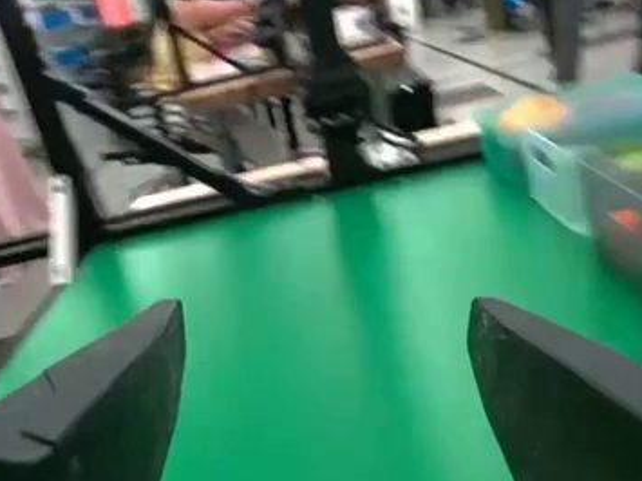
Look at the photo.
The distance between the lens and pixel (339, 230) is 0.672 metres.
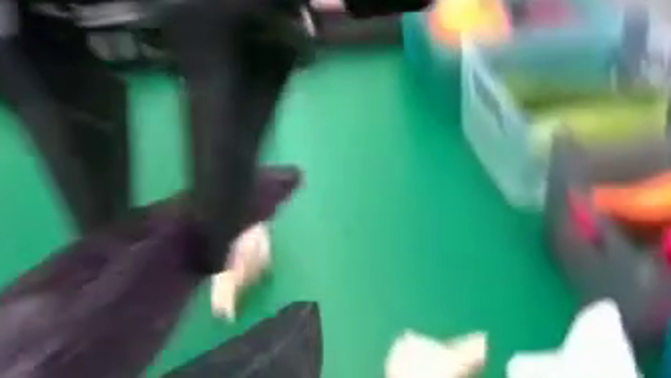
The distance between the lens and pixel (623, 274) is 0.361 metres.
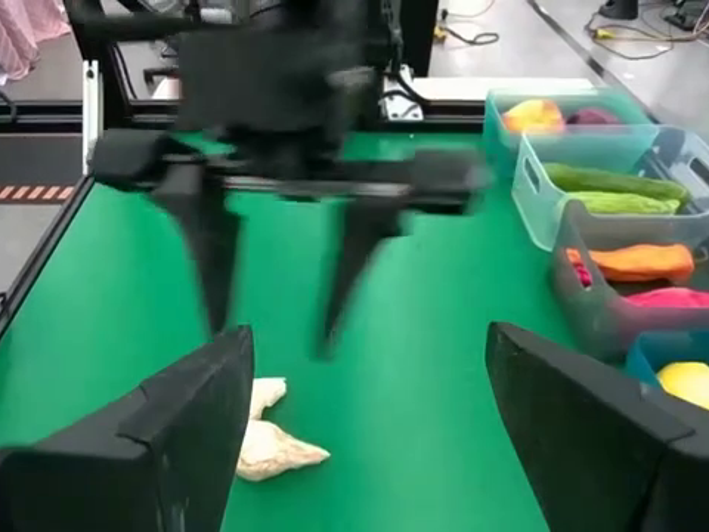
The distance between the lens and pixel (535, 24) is 3.612 metres.
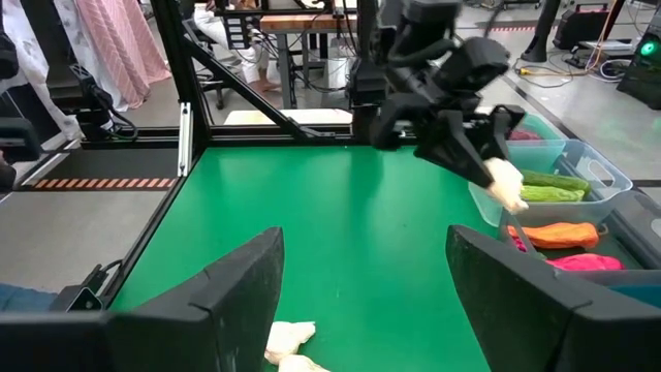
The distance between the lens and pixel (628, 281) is 0.361 metres.
